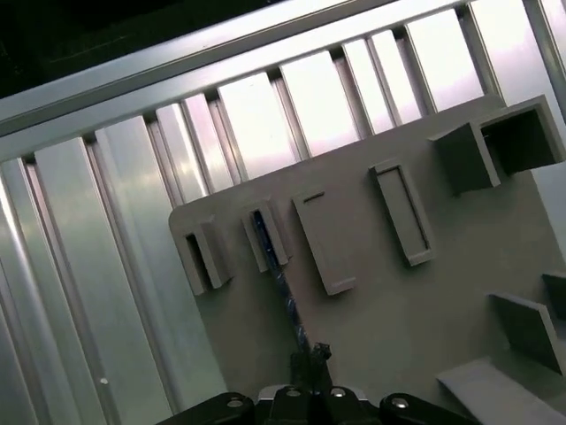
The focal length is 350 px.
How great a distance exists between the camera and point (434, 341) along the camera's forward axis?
0.657 ft

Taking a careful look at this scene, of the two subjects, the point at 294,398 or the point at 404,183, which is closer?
the point at 294,398

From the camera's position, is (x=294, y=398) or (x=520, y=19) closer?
(x=294, y=398)

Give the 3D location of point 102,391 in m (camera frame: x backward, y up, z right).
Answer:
(-0.209, -0.105, -0.108)

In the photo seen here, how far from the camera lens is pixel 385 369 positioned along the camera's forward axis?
7.91 inches

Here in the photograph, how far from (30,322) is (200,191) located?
131 mm

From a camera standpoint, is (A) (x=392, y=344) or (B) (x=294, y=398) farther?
(A) (x=392, y=344)

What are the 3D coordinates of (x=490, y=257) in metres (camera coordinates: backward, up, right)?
(-0.200, -0.023, 0.120)

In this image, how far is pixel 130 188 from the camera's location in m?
0.21

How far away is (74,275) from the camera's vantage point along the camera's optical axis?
0.21 metres

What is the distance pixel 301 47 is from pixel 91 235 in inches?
6.66

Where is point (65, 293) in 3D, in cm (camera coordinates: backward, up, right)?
(-21.0, -4.6, -13.0)

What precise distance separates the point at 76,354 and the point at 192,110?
0.16m

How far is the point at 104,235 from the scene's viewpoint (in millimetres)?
209

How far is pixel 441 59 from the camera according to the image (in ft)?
0.68

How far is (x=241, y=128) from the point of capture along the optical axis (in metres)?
0.21

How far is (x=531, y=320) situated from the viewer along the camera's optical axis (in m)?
0.17

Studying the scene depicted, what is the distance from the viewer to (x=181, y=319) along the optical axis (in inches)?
8.17

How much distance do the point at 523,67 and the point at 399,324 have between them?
0.17 metres

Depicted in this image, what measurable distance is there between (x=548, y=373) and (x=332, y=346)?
12.6 cm

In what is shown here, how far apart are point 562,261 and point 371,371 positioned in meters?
0.13
